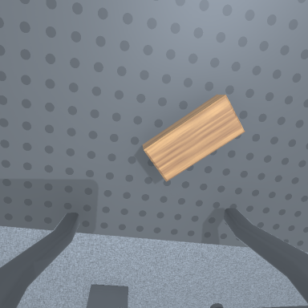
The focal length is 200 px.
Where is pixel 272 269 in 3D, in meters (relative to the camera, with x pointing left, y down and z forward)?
(-0.773, 0.757, 1.324)

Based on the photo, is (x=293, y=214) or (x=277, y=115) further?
(x=293, y=214)

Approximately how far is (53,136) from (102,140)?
0.104ft

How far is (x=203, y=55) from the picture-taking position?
0.397 ft

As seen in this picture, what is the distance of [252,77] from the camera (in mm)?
128

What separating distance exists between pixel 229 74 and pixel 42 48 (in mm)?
114

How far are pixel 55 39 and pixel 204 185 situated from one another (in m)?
0.134

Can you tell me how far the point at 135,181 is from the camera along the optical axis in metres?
0.141

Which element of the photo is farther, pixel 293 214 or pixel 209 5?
pixel 293 214

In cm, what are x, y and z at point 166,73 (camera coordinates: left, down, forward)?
(-0.7, -4.9, 12.2)

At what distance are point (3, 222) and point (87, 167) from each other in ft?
0.254

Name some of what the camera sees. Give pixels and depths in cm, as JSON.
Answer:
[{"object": "block", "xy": [193, 136], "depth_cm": 12.0}]

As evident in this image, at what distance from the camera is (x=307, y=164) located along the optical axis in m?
0.153

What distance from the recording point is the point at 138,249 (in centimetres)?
116.0

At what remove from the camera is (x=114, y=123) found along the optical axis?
127 mm

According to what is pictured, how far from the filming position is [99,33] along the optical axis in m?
0.111

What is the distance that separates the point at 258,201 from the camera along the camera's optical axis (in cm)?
15.8
